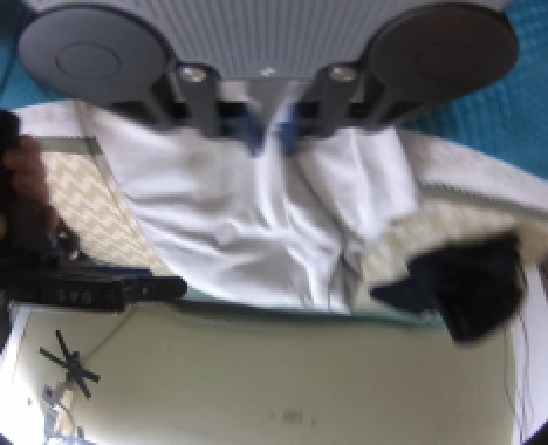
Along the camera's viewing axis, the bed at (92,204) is 0.276 metres out.
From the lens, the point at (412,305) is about 0.328 metres away.
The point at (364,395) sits 0.381 metres from the camera.
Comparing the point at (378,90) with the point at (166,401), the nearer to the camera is the point at (378,90).
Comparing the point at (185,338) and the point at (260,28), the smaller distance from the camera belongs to the point at (260,28).
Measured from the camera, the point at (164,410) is 0.359 metres away.
